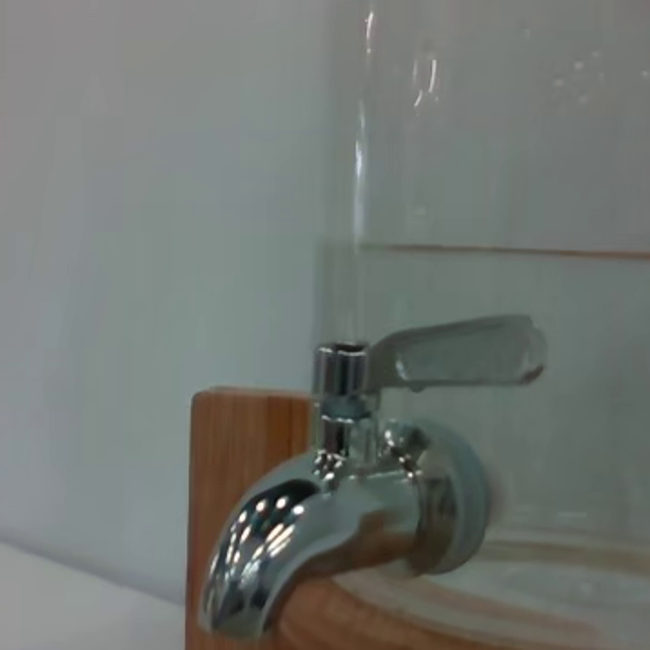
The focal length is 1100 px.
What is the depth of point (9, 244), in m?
0.624
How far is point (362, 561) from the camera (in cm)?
21.2
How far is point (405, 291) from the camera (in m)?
0.227
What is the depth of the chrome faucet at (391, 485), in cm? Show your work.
Actual size ≈ 3.9 cm
Endpoints: (313, 446), (483, 531)
Size in pixels = √((483 − 313)² + (531 − 446)²) = 190 px
Depth = focal length × actual size ÷ size in pixels = 1100 × 3.9 ÷ 190 = 22.6 cm
